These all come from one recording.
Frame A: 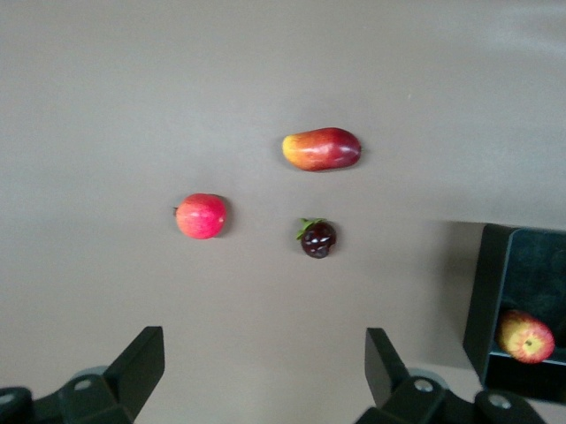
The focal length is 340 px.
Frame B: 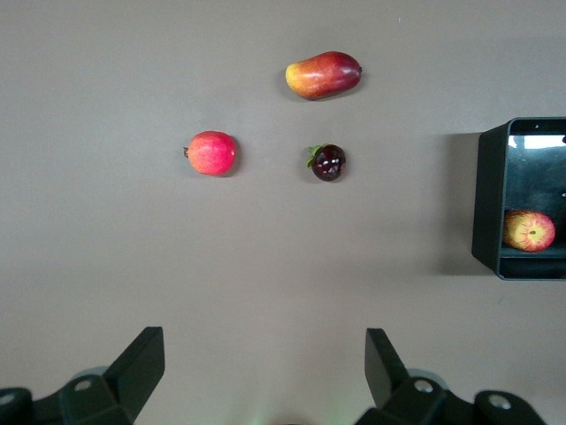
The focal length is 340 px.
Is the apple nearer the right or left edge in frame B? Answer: Right
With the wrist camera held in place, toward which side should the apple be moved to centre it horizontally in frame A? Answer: Left
